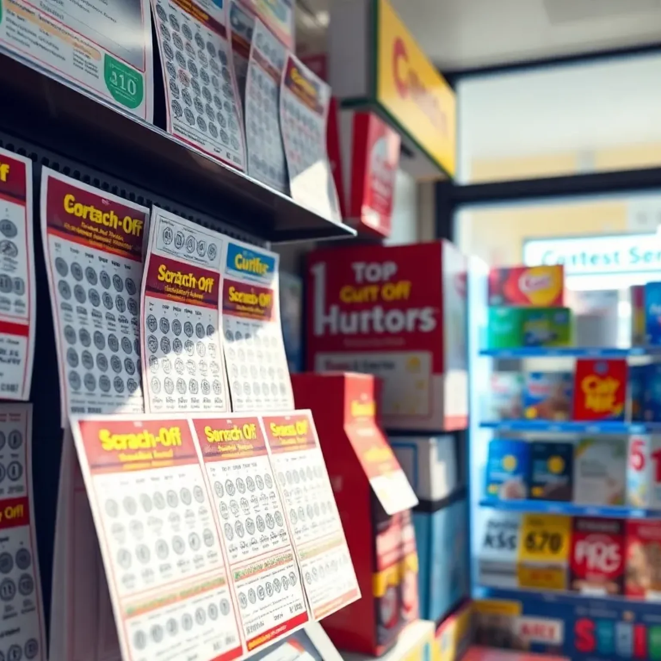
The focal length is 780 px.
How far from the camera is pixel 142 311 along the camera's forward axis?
124cm

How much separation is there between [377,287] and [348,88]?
661mm

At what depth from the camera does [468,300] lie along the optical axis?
9.77 feet

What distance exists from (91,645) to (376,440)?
1186mm

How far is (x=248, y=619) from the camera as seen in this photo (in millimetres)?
1154

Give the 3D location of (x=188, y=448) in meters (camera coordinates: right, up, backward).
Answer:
(-0.21, -0.18, -1.17)

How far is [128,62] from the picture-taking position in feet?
4.06

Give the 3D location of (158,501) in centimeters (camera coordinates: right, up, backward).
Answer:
(-24, -24, -108)

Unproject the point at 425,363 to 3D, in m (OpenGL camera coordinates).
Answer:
(0.32, -0.11, -2.61)

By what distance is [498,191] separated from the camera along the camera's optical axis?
3469mm

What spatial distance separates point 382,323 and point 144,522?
1.69m

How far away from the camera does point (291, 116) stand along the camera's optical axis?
5.85 ft

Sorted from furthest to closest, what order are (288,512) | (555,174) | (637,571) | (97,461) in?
1. (555,174)
2. (637,571)
3. (288,512)
4. (97,461)

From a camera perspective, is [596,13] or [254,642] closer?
[254,642]

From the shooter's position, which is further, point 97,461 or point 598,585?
point 598,585

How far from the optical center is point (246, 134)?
156 centimetres

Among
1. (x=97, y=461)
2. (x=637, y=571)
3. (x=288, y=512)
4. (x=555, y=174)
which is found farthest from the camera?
(x=555, y=174)

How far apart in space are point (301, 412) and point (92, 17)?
78 cm

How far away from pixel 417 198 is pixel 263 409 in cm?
227

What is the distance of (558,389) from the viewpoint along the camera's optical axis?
3.11 m

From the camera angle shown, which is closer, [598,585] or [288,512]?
[288,512]

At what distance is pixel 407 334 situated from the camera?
8.65ft

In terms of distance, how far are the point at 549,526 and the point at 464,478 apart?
14.9 inches
